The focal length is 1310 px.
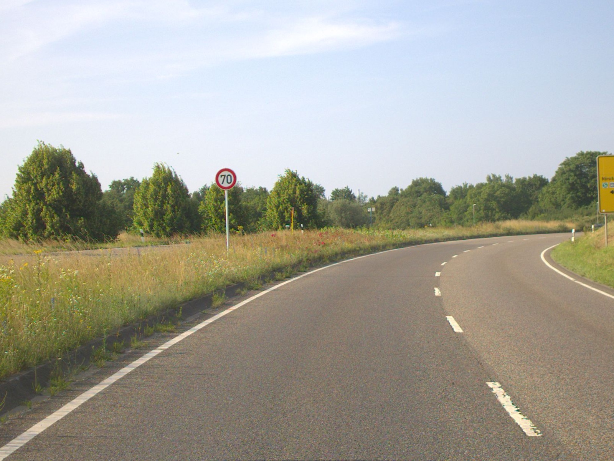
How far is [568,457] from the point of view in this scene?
8836 mm

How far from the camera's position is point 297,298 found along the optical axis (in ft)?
84.3

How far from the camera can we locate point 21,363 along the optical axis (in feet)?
38.8

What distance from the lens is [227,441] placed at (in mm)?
9181

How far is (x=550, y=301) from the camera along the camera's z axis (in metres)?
25.5

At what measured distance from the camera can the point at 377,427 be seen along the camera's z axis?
9.99m

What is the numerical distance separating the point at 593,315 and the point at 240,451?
1412 cm

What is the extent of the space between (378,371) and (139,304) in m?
5.44

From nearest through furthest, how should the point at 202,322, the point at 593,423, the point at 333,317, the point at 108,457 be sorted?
1. the point at 108,457
2. the point at 593,423
3. the point at 202,322
4. the point at 333,317

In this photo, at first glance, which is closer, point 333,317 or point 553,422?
point 553,422

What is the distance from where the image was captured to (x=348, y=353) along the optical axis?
1551 centimetres

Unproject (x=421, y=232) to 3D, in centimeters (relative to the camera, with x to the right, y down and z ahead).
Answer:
(661, 11, 7600)

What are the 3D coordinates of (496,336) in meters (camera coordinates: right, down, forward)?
(2.59, 1.43, 17.94)

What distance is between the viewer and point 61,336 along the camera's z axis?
43.9ft

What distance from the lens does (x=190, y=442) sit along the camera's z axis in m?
9.24

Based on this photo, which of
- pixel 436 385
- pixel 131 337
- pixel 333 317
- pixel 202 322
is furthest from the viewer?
pixel 333 317

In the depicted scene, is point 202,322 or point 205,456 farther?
point 202,322

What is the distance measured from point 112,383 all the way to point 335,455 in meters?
4.00

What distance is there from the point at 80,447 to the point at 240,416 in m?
1.85

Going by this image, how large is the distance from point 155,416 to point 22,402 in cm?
117

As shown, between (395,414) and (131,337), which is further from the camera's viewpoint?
(131,337)

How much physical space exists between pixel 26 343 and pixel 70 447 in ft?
12.4

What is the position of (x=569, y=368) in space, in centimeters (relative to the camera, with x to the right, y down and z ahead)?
(283, 148, 1415)
